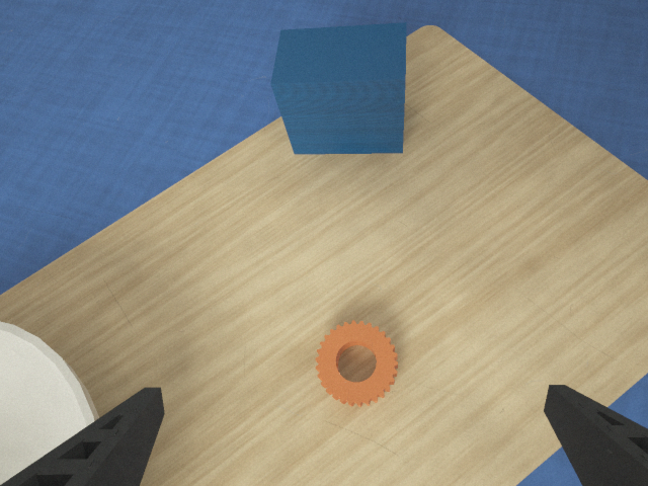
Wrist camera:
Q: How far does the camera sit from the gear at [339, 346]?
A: 174 mm
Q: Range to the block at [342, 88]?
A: 183 mm
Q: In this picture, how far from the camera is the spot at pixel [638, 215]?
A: 189 mm
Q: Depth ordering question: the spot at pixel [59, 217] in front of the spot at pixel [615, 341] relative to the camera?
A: nope
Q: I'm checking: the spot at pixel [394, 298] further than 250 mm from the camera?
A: nope
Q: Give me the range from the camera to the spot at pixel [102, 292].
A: 210 mm
